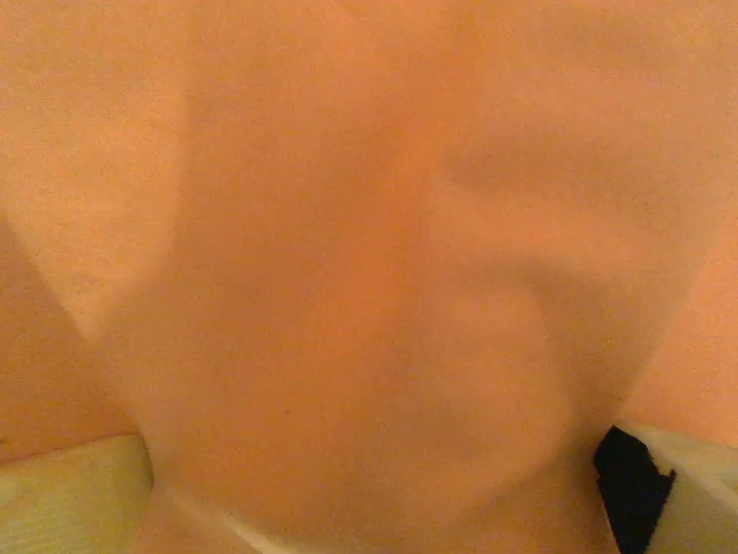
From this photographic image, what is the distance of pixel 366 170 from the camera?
87mm

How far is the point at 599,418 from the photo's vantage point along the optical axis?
0.102m

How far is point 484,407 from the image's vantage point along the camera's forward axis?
0.326ft

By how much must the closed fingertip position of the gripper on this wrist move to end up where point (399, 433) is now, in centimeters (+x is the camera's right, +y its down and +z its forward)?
(0.7, -0.1, 0.6)

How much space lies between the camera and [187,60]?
0.080 m

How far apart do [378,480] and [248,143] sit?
3.02 inches

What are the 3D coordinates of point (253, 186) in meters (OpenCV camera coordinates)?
(-0.021, -0.017, 0.086)

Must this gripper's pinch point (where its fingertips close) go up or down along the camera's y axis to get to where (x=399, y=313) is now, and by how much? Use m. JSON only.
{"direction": "up", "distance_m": 0.027}

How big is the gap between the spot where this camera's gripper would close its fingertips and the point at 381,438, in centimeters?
0.6

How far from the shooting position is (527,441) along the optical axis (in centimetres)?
10.2

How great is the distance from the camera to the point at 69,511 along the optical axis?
0.234 ft

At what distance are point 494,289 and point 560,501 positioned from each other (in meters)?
0.055

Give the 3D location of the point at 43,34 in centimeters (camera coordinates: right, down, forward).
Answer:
(-5.6, -4.2, 7.8)

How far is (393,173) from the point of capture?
0.286ft

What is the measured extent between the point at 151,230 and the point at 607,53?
93 millimetres

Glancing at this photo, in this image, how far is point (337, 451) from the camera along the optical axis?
99mm

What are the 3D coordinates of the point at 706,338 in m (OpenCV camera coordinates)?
(0.076, 0.013, 0.099)

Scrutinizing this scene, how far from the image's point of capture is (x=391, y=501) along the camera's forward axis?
0.103 meters

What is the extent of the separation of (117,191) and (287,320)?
0.040m

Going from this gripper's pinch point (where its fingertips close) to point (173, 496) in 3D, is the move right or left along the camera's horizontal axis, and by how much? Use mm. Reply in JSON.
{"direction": "left", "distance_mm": 43}

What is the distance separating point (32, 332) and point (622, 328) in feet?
0.400

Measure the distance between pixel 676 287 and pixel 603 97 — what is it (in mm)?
43
